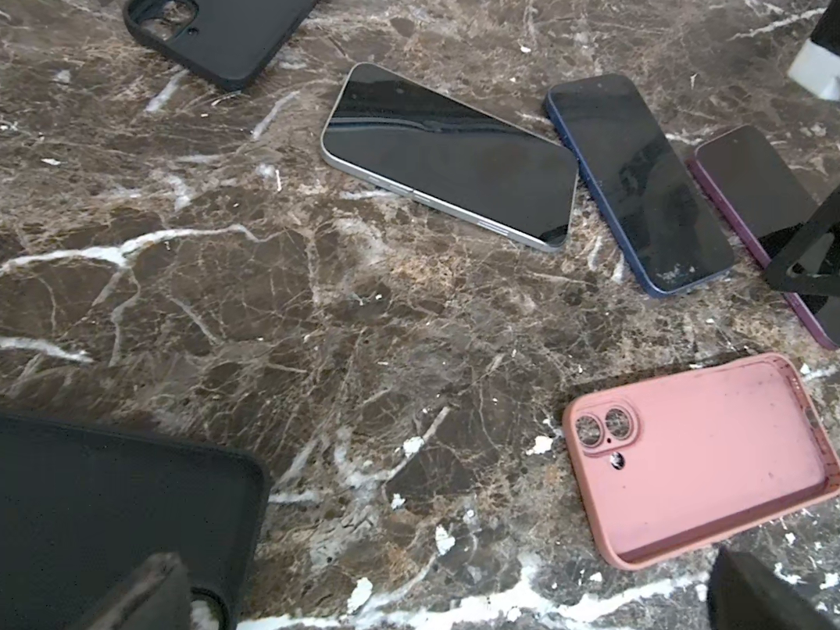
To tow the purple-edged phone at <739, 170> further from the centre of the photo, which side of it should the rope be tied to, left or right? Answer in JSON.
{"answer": "right"}
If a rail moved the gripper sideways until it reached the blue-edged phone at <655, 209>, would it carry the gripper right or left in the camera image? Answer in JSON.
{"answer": "right"}
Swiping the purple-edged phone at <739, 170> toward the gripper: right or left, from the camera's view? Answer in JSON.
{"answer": "left"}
